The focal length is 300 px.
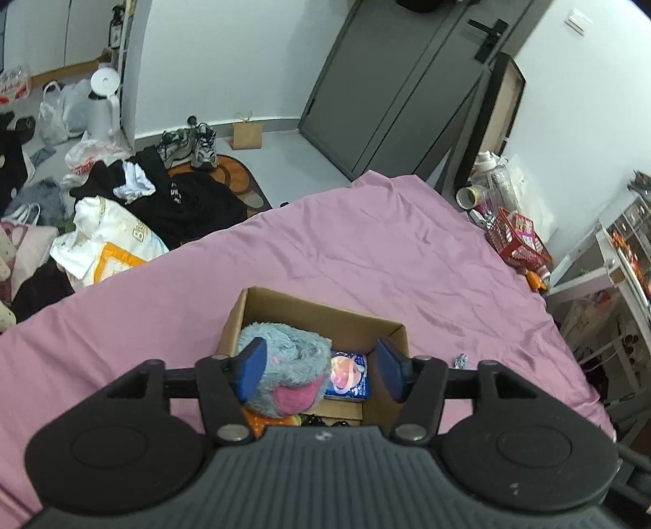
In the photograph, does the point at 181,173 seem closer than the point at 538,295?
No

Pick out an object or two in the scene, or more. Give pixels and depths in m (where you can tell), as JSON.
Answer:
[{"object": "pink bedspread", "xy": [365, 252], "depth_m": 0.442}, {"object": "grey plush toy", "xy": [285, 366], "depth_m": 0.211}, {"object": "blue packet", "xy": [352, 376], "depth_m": 0.292}, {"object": "cardboard box", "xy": [392, 335]}]

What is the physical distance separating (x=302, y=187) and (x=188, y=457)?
4.160 ft

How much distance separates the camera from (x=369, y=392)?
0.29 m

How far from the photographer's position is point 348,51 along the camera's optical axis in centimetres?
115.5

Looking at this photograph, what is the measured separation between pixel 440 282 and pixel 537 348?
0.25 m

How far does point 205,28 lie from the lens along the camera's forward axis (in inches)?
29.77

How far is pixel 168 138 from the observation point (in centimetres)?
94.8

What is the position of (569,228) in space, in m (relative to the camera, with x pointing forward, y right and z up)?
(0.805, 0.876, 0.156)

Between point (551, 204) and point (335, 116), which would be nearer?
point (551, 204)

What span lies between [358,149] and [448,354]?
1.19 meters

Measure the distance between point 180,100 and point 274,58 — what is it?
443mm

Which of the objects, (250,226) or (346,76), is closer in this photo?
(250,226)

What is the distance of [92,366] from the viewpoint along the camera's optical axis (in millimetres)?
210

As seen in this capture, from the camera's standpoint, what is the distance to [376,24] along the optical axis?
3.255ft

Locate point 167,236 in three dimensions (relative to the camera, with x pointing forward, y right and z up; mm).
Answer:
(688, -390, 90)

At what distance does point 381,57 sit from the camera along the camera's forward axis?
1.06m

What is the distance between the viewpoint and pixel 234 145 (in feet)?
4.01
